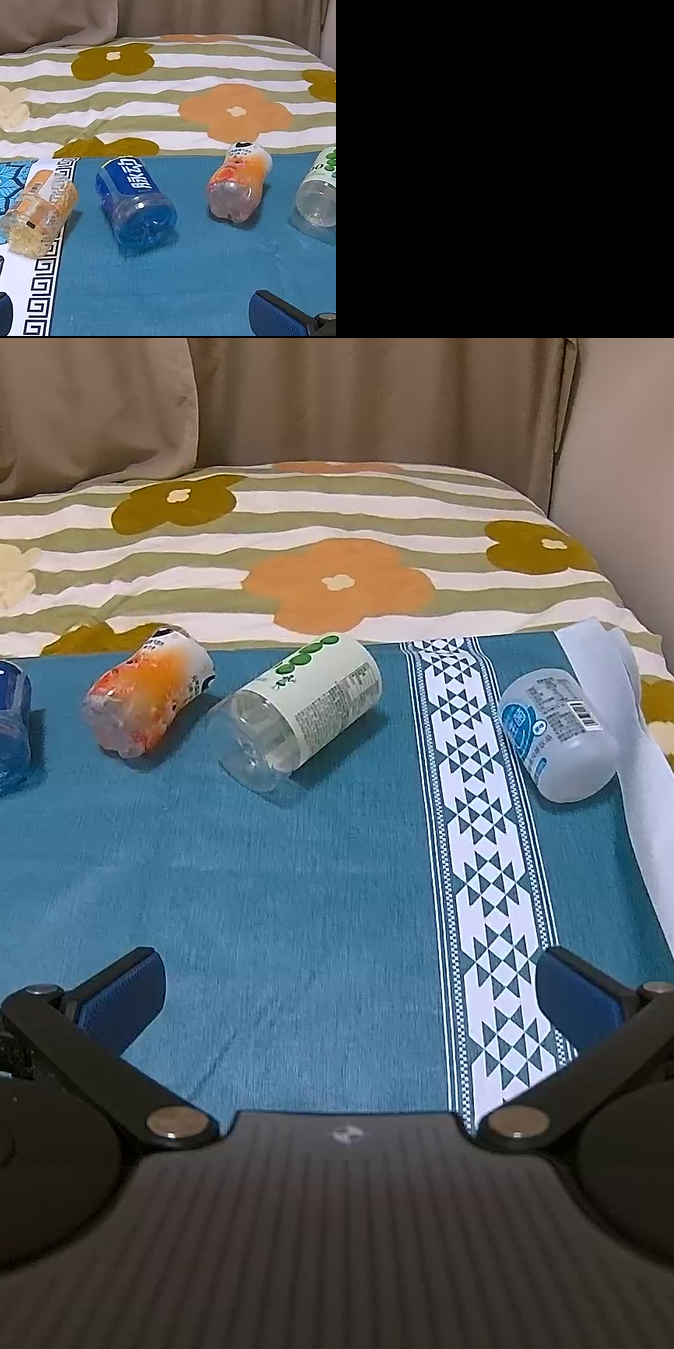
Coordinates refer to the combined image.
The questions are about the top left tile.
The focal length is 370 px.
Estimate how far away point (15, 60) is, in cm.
116.7
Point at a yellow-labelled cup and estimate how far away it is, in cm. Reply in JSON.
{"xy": [39, 215], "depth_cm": 35.9}
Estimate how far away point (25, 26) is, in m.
1.283
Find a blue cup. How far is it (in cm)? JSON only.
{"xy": [136, 202], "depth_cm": 35.0}
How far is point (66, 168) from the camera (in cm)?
48.8
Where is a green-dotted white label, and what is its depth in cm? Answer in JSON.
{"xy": [333, 169], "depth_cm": 36.5}
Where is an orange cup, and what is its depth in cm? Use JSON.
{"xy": [239, 182], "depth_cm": 36.8}
